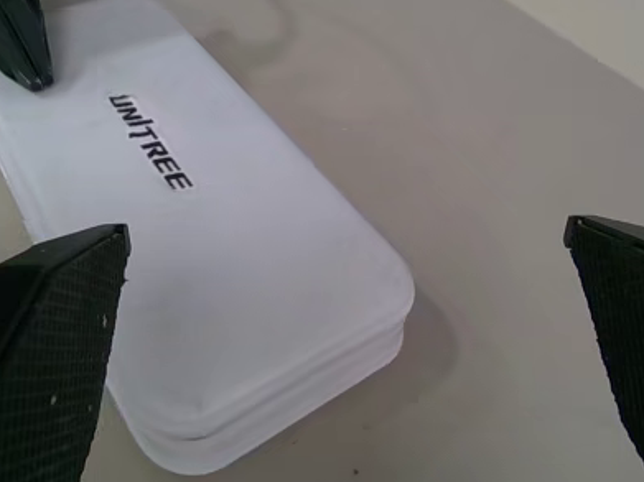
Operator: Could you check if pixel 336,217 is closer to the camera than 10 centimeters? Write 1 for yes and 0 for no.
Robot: 0
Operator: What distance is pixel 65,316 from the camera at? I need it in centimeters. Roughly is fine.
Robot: 8 centimeters
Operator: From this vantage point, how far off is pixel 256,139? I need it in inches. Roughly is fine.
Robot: 9 inches
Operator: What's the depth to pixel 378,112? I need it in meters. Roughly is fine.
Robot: 0.27 meters
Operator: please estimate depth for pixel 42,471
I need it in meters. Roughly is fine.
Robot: 0.07 meters
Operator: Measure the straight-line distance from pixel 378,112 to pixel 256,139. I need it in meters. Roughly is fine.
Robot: 0.07 meters
